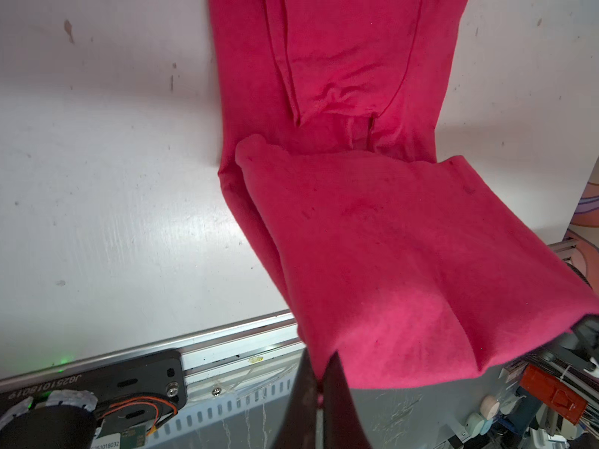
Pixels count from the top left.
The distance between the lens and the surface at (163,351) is 261 mm.
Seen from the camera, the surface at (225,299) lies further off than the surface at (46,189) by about 81 mm.
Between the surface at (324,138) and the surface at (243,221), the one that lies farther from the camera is the surface at (324,138).
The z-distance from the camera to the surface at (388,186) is 208 mm.
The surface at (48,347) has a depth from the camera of 223 mm.
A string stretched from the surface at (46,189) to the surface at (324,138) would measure 211 mm.
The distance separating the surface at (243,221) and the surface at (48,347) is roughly 192 mm.
